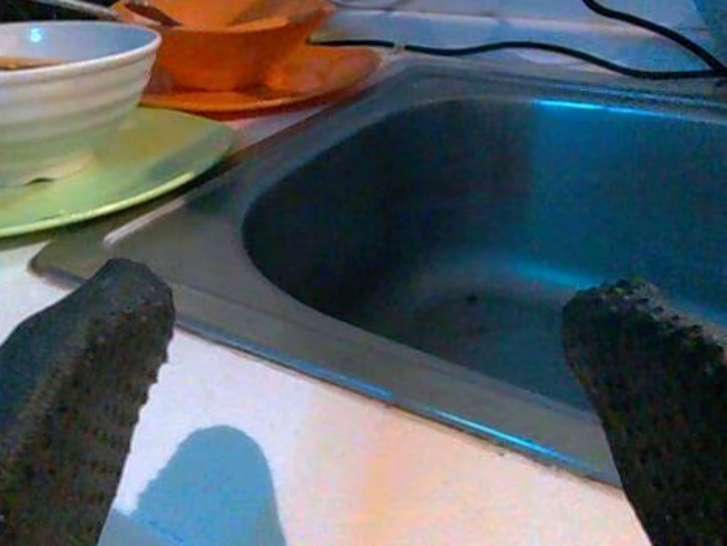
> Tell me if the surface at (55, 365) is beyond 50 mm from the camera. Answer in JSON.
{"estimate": true}
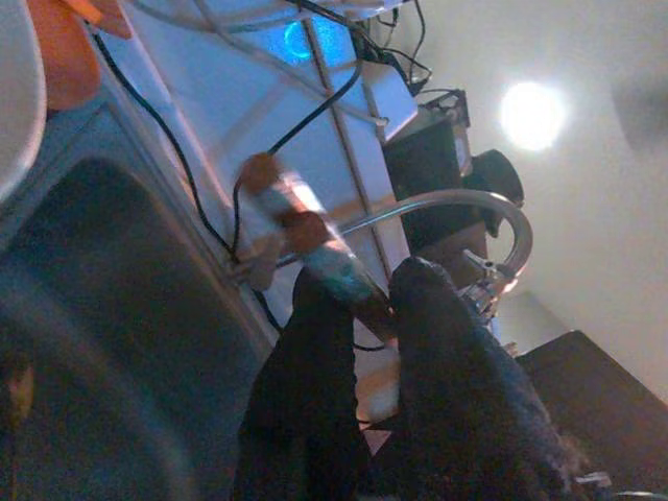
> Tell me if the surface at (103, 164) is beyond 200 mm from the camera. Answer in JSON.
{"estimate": true}
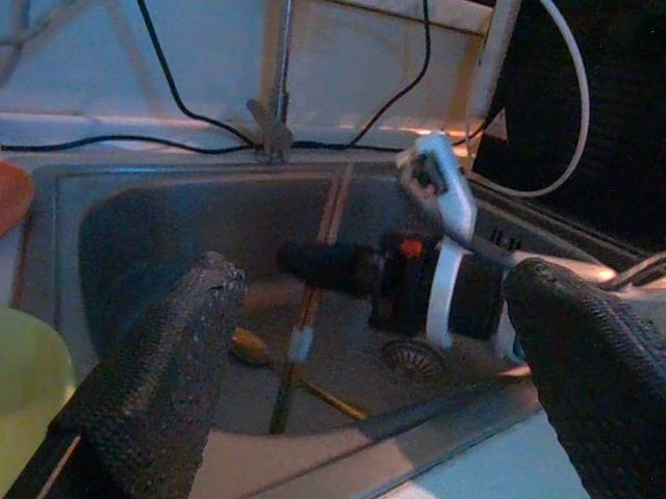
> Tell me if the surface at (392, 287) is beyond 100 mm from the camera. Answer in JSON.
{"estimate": true}
